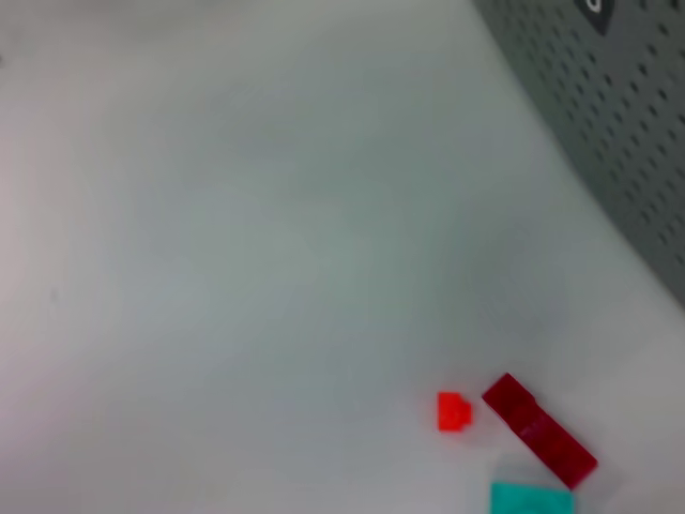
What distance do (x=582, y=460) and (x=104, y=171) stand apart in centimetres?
26.8

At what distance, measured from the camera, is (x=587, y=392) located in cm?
27.8

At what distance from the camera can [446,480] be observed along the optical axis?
0.276 metres

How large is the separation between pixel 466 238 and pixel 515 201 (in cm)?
2.9

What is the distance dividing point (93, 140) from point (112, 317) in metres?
0.098

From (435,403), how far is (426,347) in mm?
25

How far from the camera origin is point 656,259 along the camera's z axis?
0.874 ft

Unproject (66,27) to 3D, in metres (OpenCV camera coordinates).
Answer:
(-0.160, -0.132, 0.372)

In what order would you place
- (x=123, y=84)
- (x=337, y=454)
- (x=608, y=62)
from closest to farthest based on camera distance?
(x=608, y=62)
(x=337, y=454)
(x=123, y=84)

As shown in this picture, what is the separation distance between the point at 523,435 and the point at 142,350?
0.178 m

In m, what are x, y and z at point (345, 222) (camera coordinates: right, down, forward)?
(-0.002, -0.018, 0.315)

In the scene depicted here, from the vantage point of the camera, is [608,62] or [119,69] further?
[119,69]

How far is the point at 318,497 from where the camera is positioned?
282mm

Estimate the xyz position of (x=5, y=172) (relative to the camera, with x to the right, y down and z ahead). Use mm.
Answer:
(-184, -46, 350)

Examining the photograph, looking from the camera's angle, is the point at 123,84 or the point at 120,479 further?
the point at 123,84

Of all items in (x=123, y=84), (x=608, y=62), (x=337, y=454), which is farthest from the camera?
(x=123, y=84)

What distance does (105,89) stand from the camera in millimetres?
356

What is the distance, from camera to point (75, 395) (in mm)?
309

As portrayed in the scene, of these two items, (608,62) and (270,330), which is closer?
(608,62)

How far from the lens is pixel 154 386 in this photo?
306 mm

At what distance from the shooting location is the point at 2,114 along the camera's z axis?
1.185 ft

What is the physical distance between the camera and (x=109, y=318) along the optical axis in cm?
31.8

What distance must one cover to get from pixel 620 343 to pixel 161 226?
22.3 cm
